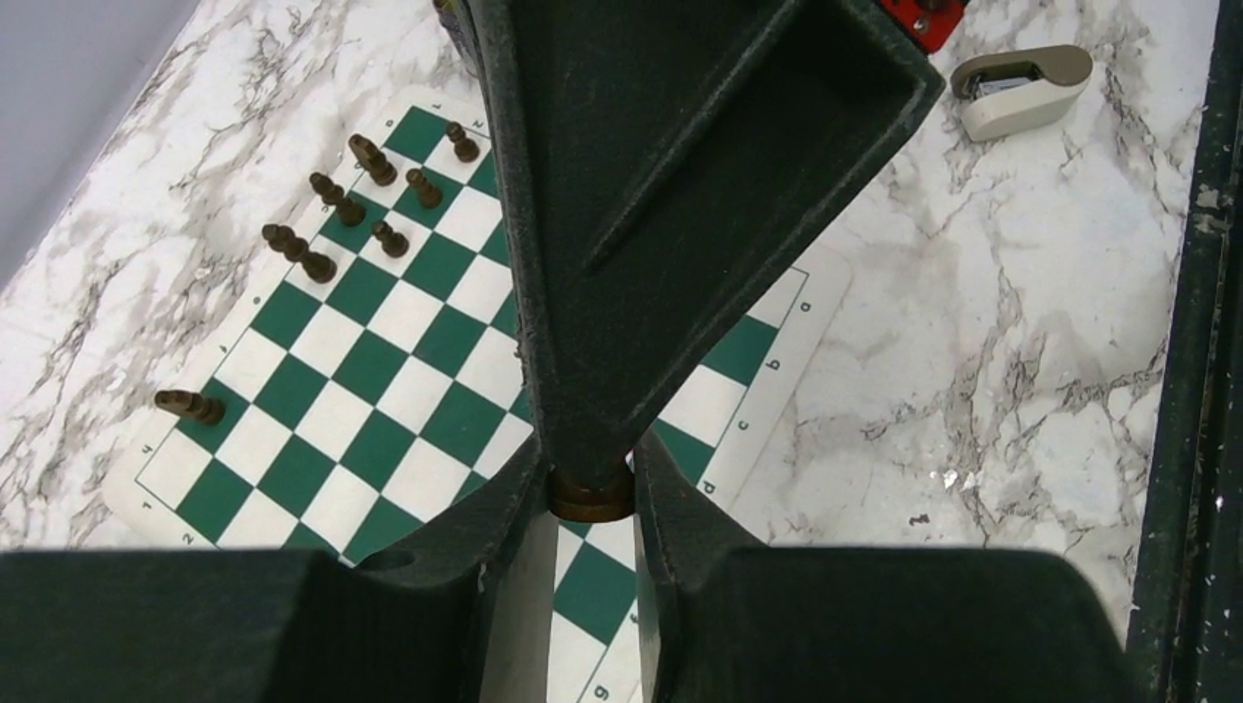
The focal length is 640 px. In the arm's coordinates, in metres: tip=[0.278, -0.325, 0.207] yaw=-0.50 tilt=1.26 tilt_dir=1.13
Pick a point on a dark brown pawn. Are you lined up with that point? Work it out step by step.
Dark brown pawn: at (192, 406)
Where the gripper would land if it went straight down: (596, 439)
Gap right in the image ~ -0.277 m
Gap up in the image ~ 0.075 m
Image right, in the arm's axes = (cos(yaw), sin(yaw)) = (cos(-0.50), sin(-0.50)) = (0.878, -0.479)
Image up, in the arm's axes = (-sin(yaw), cos(yaw)) = (0.479, 0.878)
Move = gap right * image right + gap up * image up = -0.277 * (0.878, -0.479) + 0.075 * (0.479, 0.878) = (-0.207, 0.199) m
Goal = tip + move = (0.278, -0.325) + (-0.207, 0.199) = (0.071, -0.126) m
Length of the move = sqrt((-0.207)**2 + 0.199**2) = 0.287 m
Lined up (within 0.02 m)? 0.287 >= 0.02, so no
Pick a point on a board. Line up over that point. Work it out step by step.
Board: at (359, 366)
Where the gripper would land if it went straight down: (596, 439)
Gap right in the image ~ -0.186 m
Gap up in the image ~ 0.101 m
Image right, in the arm's axes = (cos(yaw), sin(yaw)) = (cos(-0.50), sin(-0.50)) = (0.878, -0.479)
Image up, in the arm's axes = (-sin(yaw), cos(yaw)) = (0.479, 0.878)
Move = gap right * image right + gap up * image up = -0.186 * (0.878, -0.479) + 0.101 * (0.479, 0.878) = (-0.115, 0.178) m
Goal = tip + move = (0.278, -0.325) + (-0.115, 0.178) = (0.163, -0.147) m
Length of the move = sqrt((-0.115)**2 + 0.178**2) = 0.212 m
Lined up before moving (within 0.02 m)? 0.212 >= 0.02, so no
